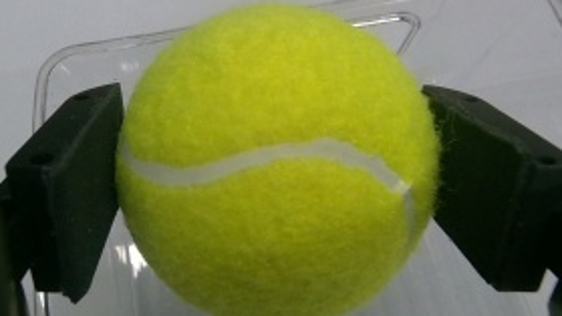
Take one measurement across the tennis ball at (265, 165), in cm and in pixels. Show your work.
Physical span ≈ 6.7 cm
Opposite edges: (117, 165), (436, 165)
Span in pixels = 436 - 117 = 319 px
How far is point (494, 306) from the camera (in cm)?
16.2
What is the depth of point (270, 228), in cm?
7.8
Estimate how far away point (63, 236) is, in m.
0.077
